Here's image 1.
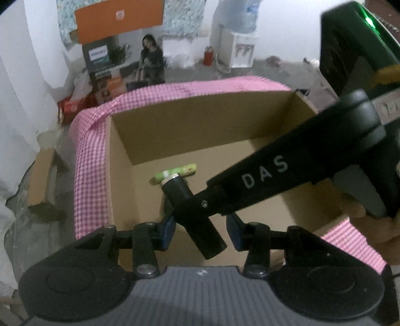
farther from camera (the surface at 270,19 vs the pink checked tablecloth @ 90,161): The surface at 270,19
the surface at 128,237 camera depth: 9.1 cm
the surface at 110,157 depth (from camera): 17.8 cm
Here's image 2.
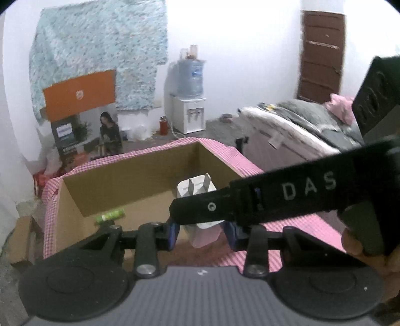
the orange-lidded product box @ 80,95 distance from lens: 83.2 cm
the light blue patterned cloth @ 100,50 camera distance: 121.2 cm
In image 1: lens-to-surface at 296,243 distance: 7.5 cm
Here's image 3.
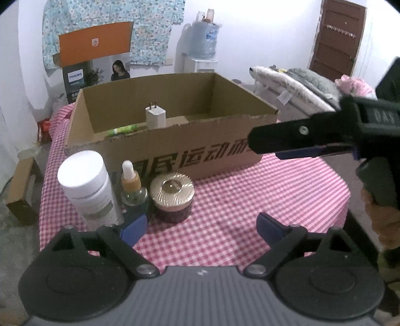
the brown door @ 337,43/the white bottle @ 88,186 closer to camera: The white bottle
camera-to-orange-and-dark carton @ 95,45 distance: 75.8 cm
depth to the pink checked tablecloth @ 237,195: 28.3 cm
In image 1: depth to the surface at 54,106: 90.6 cm
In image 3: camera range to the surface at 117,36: 79.5 cm
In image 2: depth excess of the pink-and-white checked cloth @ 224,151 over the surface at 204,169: 17.5 cm
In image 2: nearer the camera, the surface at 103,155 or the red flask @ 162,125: The surface at 103,155
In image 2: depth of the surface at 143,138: 172.1 cm
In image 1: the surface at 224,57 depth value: 149.1 cm
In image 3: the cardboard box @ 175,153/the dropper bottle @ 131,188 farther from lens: The cardboard box
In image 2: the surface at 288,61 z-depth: 223.5 cm
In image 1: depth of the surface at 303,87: 145.1 cm
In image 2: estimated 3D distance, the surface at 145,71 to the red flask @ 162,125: 56.8 cm
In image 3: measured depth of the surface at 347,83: 76.5 cm
